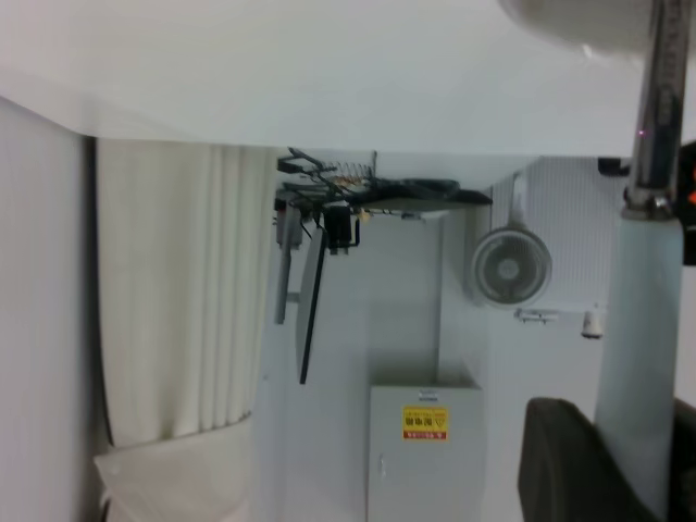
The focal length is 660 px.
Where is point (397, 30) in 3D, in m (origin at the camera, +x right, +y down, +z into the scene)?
(0.027, -0.115, 0.323)

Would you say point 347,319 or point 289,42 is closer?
point 289,42

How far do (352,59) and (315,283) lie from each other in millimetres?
1082

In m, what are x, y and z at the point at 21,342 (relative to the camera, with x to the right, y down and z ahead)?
(-0.272, 0.064, 0.566)

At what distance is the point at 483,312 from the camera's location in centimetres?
231.5

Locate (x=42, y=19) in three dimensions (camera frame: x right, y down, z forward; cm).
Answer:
(-15.1, -12.5, 33.6)

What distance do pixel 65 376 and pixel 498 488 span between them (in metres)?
1.974

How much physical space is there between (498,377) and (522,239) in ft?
1.916

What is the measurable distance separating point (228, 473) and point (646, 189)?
67.1cm

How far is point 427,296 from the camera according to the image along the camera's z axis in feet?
7.625

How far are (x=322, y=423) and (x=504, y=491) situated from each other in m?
0.672

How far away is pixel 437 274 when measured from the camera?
2.315 metres

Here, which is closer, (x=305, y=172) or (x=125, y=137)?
(x=125, y=137)

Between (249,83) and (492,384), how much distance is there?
2.047 metres

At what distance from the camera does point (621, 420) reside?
0.107 meters

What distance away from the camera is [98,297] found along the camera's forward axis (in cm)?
70.9

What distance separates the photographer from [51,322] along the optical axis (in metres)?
0.617

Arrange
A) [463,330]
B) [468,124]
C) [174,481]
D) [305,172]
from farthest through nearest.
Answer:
[463,330], [305,172], [174,481], [468,124]

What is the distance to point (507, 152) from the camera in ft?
2.112

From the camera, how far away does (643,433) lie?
106mm

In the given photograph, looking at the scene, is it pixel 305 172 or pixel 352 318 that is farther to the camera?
pixel 352 318

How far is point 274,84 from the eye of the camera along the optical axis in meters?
0.428

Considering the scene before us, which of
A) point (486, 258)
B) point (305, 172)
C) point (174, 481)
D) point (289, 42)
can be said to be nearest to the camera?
point (289, 42)
